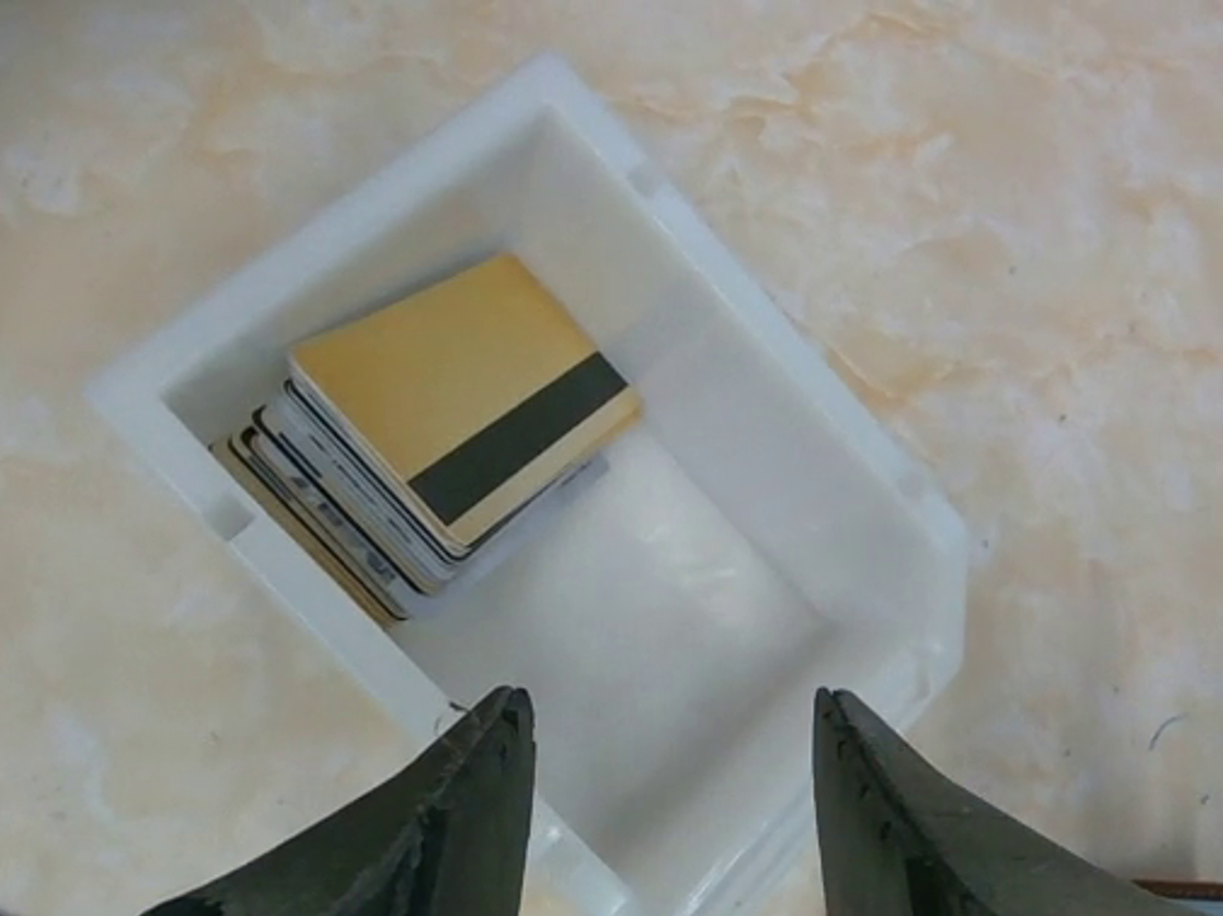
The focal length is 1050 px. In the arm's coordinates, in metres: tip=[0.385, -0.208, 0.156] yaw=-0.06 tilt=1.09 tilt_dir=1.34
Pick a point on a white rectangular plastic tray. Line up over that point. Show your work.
White rectangular plastic tray: at (742, 580)
Where the gripper would land: (512, 747)
Error right in the image ≈ 0.064 m
Error up in the image ≈ 0.048 m
Image right, in the arm's axes = (cos(yaw), sin(yaw)) = (cos(-0.06), sin(-0.06)) = (0.998, -0.060)
Image up, in the arm's axes = (-sin(yaw), cos(yaw)) = (0.060, 0.998)
Move = error right * image right + error up * image up = 0.064 * (0.998, -0.060) + 0.048 * (0.060, 0.998) = (0.067, 0.044) m
Target = tip + move = (0.385, -0.208) + (0.067, 0.044) = (0.452, -0.164) m
Length of the move = sqrt(0.067^2 + 0.044^2) = 0.080 m
Lined up before moving (within 0.02 m)? 0.080 >= 0.02, so no
